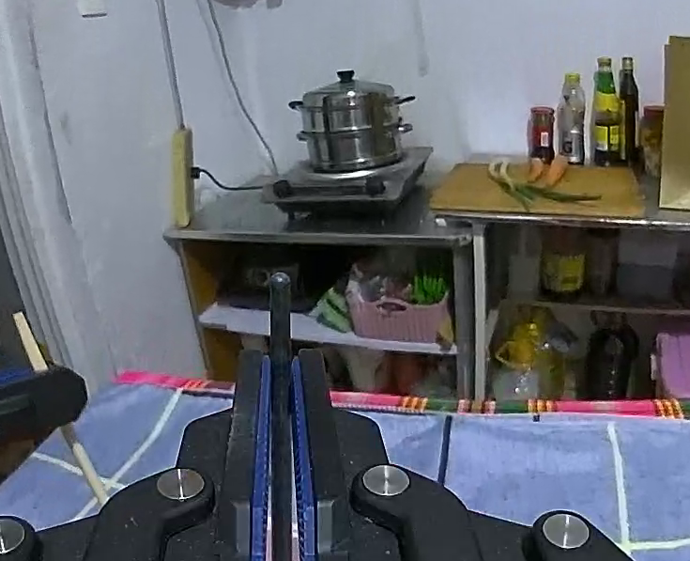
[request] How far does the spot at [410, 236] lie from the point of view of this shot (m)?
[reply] 1.146m.
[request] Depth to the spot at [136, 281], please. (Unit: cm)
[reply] 131.0cm.
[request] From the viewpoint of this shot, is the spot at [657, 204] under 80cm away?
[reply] No.
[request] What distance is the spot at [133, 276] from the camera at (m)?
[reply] 1.301m.
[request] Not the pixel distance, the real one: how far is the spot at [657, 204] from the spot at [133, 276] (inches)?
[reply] 45.8in.
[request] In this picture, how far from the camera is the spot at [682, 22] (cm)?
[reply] 116.2cm.
